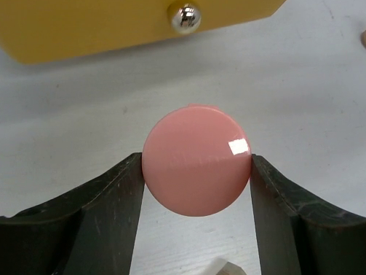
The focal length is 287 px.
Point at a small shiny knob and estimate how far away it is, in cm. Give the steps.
Location: (185, 15)
Endpoints: (169, 17), (201, 17)
Span in pixels = 201 - 169 = 32 px
True span ~ 2.2 cm
Distance from the camera = focal length * true span / span in pixels = 287 * 2.2 / 32 = 19.7 cm
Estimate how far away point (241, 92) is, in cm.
35.2
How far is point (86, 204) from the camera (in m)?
0.083
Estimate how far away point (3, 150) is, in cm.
25.7
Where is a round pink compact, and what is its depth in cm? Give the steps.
Location: (196, 159)
Endpoints: (157, 200), (235, 121)
Span in pixels = sqrt((235 - 157)**2 + (200 - 121)**2) = 111 px
True span ~ 5.5 cm
Distance from the camera = focal length * true span / span in pixels = 287 * 5.5 / 111 = 14.2 cm
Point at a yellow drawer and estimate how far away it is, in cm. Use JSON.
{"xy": [89, 17], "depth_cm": 17.0}
